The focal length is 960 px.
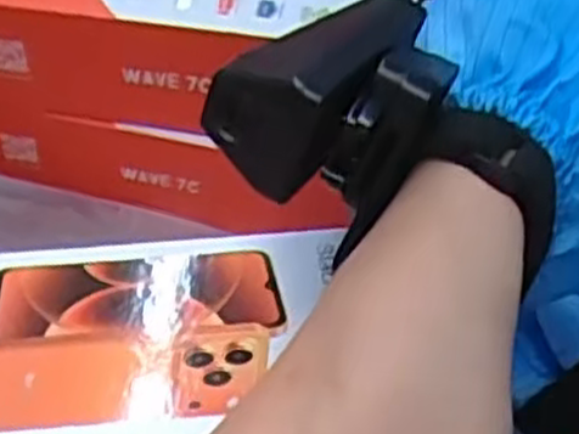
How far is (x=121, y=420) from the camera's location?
0.847 ft

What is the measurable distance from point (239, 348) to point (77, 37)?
0.158 meters

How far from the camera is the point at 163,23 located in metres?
0.357

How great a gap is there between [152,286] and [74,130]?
0.484 ft

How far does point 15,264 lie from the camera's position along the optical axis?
28.8 cm

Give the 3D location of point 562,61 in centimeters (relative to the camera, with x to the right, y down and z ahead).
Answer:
(7.2, -4.1, 26.7)

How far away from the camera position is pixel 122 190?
0.429 m

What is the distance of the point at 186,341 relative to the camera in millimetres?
273

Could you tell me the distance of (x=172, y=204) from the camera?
429 mm

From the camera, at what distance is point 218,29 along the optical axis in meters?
0.356

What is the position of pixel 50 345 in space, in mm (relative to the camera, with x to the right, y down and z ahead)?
(-69, 37, 269)

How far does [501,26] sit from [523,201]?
6.0cm

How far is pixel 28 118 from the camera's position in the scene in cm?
40.9

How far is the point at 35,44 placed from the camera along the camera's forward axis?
37.4 centimetres

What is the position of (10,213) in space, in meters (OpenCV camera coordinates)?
(-0.087, -0.001, 0.291)

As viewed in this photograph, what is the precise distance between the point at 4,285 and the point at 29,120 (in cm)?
14.5
